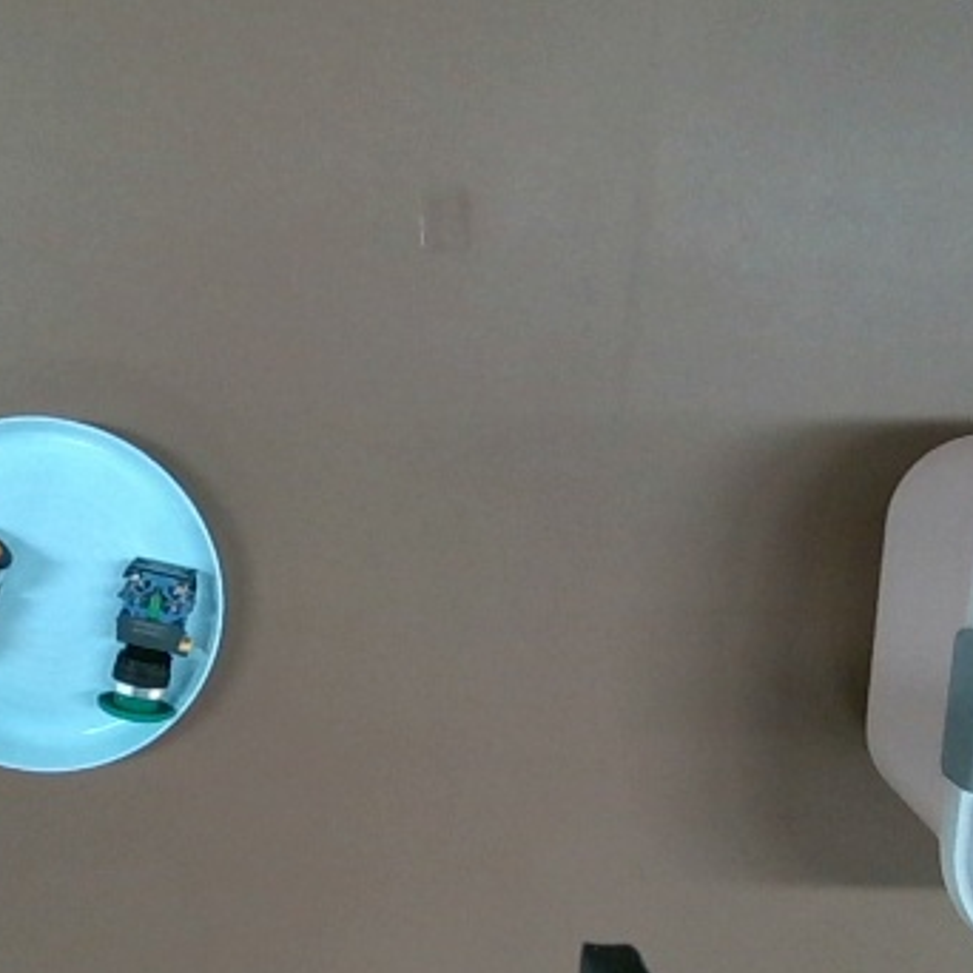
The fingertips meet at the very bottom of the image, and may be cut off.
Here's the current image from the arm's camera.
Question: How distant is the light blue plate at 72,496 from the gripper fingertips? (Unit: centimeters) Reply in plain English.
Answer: From the fingertips, the distance to the light blue plate at 72,496 comes to 42.4 cm.

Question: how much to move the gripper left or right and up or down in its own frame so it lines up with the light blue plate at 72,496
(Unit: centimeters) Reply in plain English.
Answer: Aligning the claw with the light blue plate at 72,496 in the gripper's frame takes 12.1 cm to the left and 5.6 cm up.

